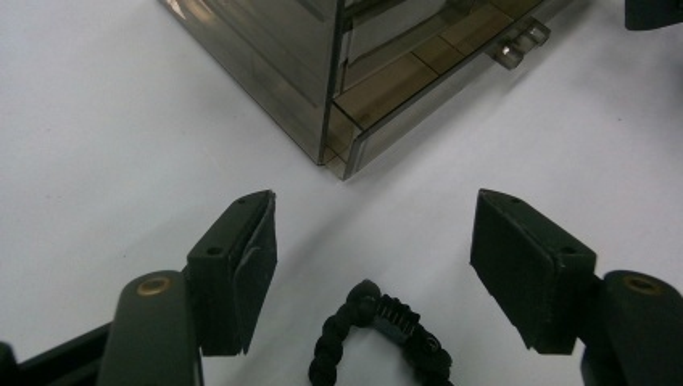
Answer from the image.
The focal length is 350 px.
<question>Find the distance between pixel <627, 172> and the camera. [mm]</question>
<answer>171mm.</answer>
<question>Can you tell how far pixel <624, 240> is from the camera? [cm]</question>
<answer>15.5cm.</answer>
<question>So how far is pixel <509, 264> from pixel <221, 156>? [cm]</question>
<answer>11.5cm.</answer>
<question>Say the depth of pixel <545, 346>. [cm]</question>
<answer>6.9cm.</answer>
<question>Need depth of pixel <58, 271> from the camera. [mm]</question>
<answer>119mm.</answer>
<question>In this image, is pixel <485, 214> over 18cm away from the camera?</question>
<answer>Nope.</answer>
